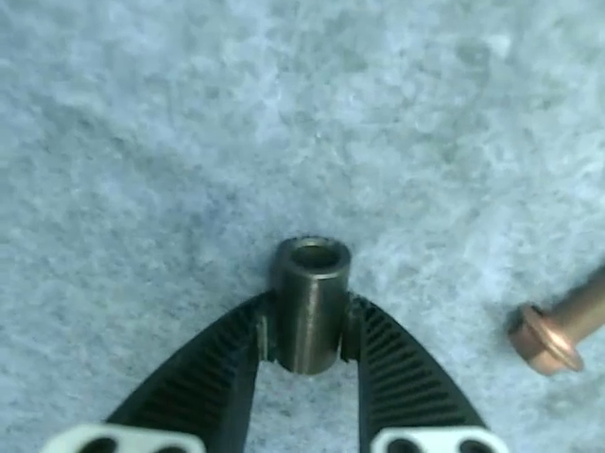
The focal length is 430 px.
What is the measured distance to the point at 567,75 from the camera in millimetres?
83

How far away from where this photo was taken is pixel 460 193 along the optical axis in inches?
3.86

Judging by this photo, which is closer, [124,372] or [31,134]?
[31,134]

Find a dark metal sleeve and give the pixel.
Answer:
(311, 307)

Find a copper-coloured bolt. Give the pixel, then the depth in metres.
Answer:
[553,335], 0.105 metres

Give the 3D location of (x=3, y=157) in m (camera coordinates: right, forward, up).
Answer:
(-0.074, 0.101, 0.017)

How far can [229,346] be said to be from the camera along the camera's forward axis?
0.100 m

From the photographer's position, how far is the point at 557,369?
0.351 feet

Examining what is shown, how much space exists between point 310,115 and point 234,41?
0.021m

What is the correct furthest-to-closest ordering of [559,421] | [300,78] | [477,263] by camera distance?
[559,421]
[477,263]
[300,78]

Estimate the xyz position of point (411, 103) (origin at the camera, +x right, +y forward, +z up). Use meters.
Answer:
(0.020, 0.088, 0.026)

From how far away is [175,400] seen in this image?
0.084 metres

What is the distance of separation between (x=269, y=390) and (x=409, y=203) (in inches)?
3.13

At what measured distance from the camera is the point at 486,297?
113mm

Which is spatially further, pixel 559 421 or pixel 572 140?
pixel 559 421

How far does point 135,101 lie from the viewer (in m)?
0.092

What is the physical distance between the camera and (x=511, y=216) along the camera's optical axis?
0.100m
